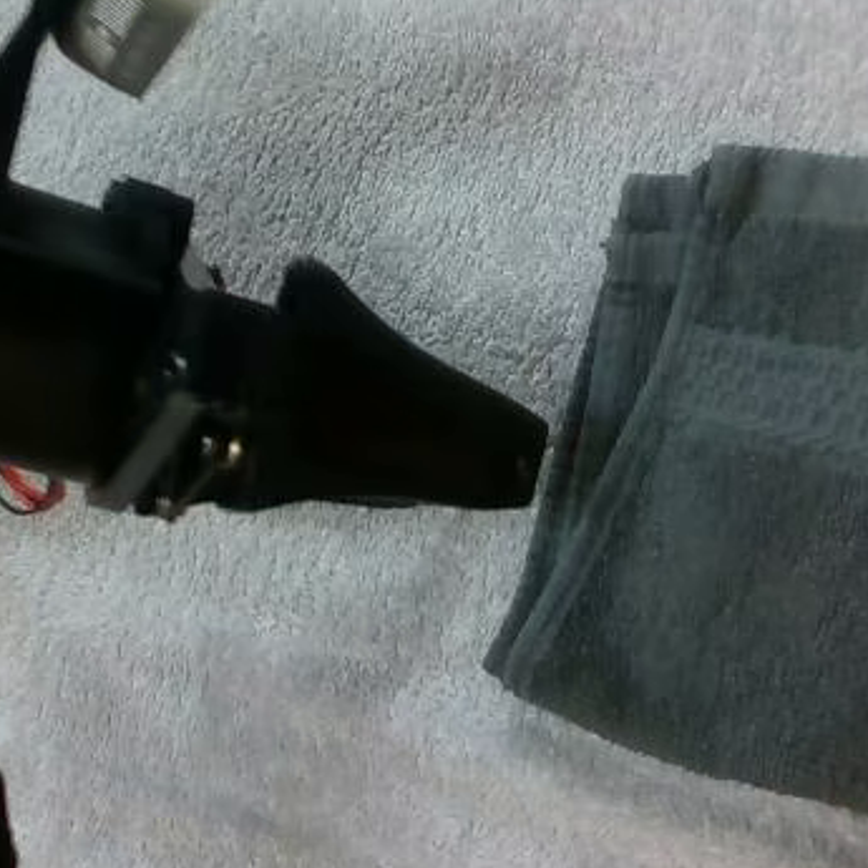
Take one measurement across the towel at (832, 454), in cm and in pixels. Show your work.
True size ≈ 16.8 cm
Endpoints: (814, 799), (848, 156)
Size in the image = √((848 - 814)² + (799 - 156)²) = 644 px
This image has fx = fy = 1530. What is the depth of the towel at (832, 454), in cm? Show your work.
Depth = focal length × true size / size in the image = 1530 × 16.8 / 644 = 39.9 cm
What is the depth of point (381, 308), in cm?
46.6
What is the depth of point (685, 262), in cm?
41.9
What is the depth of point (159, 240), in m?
0.316
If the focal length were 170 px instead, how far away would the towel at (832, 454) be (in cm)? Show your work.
Depth = focal length × true size / size in the image = 170 × 16.8 / 644 = 4.4 cm
